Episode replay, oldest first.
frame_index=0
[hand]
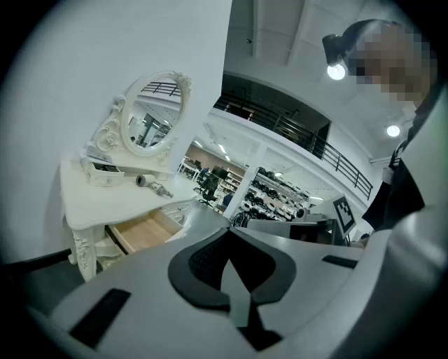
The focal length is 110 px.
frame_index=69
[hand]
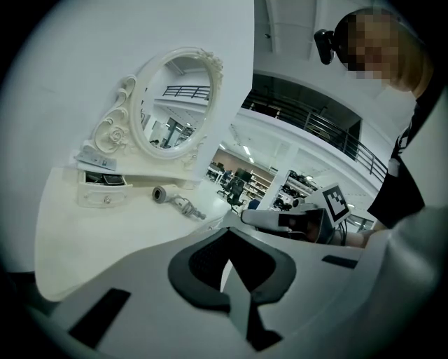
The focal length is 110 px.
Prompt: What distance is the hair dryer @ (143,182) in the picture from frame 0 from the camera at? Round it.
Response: Its depth is about 0.6 meters.

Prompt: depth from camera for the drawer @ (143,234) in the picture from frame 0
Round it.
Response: 0.4 meters, roughly.

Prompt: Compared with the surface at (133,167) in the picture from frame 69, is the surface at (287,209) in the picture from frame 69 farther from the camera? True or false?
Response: true

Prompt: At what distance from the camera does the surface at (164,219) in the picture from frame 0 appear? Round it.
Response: Estimated at 0.6 meters.

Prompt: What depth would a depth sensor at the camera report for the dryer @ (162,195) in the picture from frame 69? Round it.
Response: About 0.4 meters from the camera.

